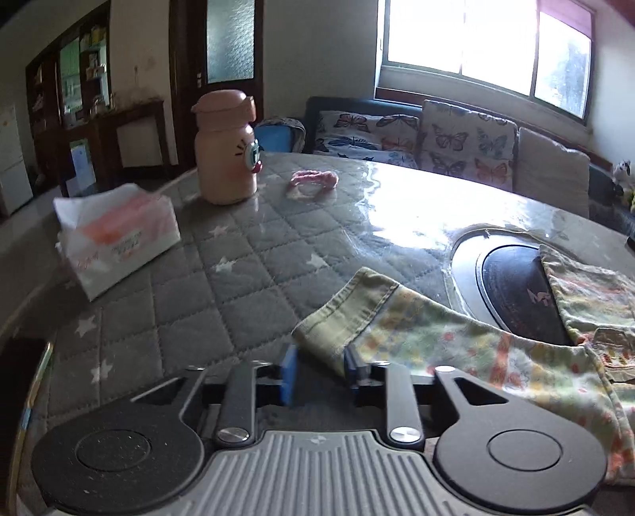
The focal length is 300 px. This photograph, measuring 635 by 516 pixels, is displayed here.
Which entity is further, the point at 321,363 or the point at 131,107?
the point at 131,107

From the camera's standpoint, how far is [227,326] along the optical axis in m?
0.213

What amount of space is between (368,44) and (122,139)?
2366mm

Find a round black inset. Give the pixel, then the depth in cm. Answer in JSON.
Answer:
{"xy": [512, 290], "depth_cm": 26.3}

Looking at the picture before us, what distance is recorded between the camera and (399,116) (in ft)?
4.957

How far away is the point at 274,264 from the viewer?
0.901 feet

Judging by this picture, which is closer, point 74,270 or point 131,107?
point 74,270

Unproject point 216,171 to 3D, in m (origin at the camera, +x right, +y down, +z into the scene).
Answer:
(-0.136, -0.139, 0.345)

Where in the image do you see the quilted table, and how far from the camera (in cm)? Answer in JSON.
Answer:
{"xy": [222, 302], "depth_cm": 23.4}

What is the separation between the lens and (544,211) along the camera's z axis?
45.0 cm

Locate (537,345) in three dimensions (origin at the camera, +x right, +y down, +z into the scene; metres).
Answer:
(0.177, 0.054, 0.191)

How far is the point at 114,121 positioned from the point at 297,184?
273.9 centimetres

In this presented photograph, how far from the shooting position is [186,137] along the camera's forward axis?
2164 millimetres

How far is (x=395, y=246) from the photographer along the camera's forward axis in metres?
0.308

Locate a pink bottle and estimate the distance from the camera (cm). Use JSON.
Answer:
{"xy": [226, 151], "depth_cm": 33.2}

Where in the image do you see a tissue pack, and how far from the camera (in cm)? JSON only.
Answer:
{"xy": [115, 238], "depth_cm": 22.6}

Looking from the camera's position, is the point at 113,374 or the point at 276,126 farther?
the point at 276,126

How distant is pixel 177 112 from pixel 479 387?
2693 millimetres

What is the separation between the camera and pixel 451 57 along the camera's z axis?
1816mm

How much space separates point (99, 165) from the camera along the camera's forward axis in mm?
2204

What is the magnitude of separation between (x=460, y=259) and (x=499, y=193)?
305 millimetres

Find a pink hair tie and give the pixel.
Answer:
(314,179)
